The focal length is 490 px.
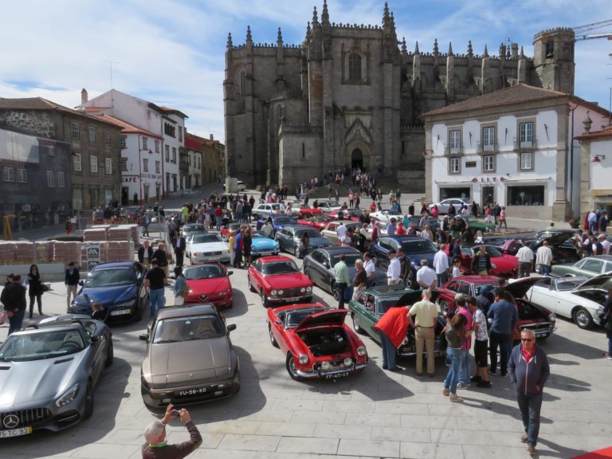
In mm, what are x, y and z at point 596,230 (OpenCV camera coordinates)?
(15372, 63, 24776)

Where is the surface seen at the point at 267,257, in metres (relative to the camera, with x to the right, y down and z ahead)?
(-1.22, 0.90, 15.63)

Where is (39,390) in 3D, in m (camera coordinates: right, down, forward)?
(-3.92, 2.37, 7.43)

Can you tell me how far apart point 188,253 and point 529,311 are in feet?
50.0

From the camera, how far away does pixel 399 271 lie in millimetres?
13104

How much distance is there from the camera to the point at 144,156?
4980cm

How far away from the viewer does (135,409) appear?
8.10 m

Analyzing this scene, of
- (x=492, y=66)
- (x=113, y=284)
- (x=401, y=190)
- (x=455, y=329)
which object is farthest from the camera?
(x=492, y=66)

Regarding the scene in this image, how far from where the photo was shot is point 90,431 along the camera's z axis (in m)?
7.42

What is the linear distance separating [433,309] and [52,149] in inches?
1262

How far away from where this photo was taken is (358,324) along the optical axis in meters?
11.4

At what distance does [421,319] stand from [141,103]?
49.8 metres

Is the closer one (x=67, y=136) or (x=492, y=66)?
(x=67, y=136)

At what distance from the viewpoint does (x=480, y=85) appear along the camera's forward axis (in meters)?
63.4

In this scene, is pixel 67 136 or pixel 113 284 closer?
pixel 113 284

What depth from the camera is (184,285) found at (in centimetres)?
1256

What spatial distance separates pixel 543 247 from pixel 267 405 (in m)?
11.5

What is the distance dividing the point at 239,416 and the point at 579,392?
5.66 m

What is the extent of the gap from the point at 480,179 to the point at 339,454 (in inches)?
1284

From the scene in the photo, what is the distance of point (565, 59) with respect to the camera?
53.4 m

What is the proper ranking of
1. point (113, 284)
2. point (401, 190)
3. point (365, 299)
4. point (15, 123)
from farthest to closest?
point (401, 190) > point (15, 123) > point (113, 284) > point (365, 299)

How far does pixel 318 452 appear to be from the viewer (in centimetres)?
647

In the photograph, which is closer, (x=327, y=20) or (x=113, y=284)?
(x=113, y=284)
